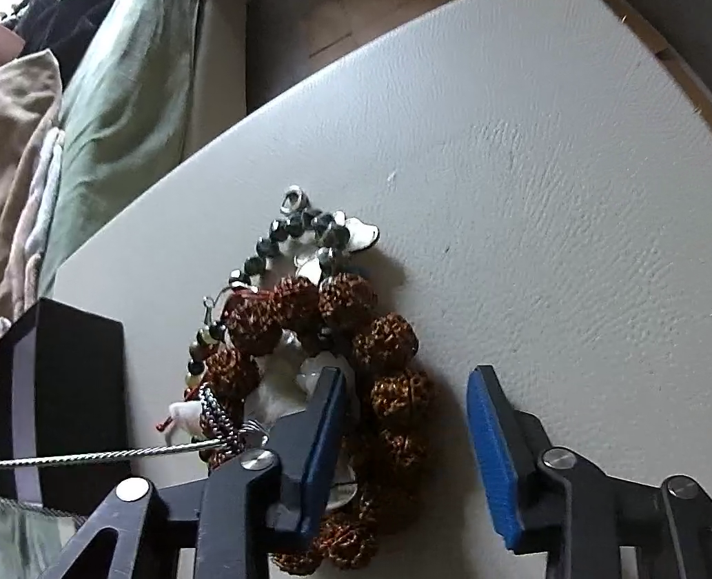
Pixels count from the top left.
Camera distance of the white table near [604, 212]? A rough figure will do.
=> 4 inches
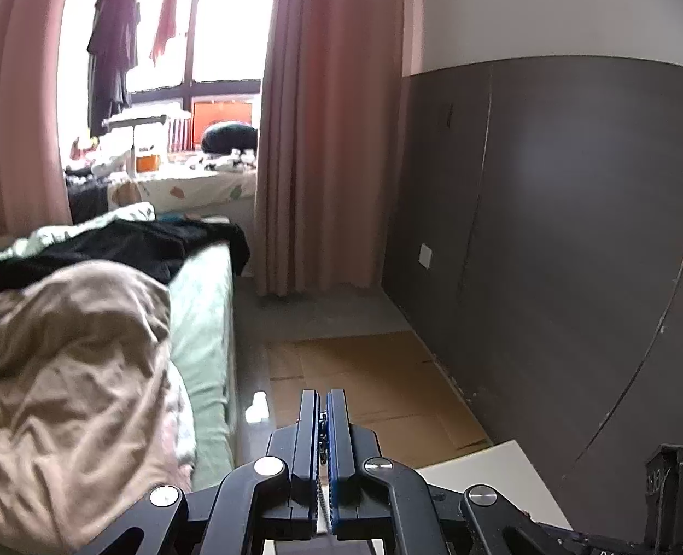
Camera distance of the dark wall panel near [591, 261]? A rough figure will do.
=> 25 inches
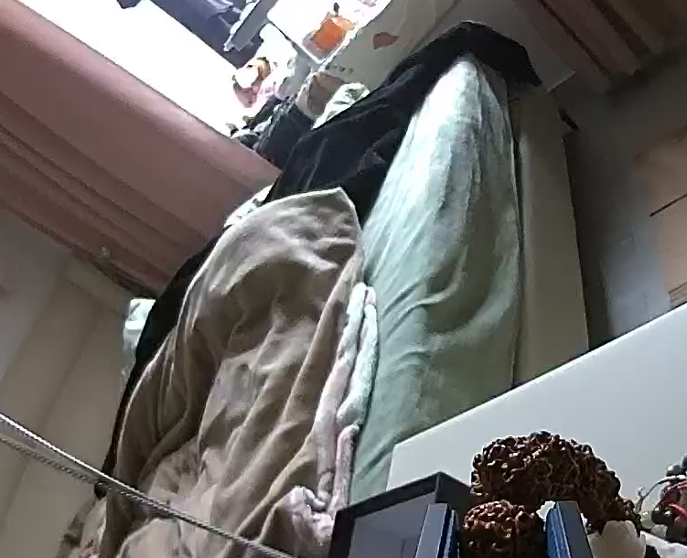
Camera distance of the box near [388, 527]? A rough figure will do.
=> 12 inches
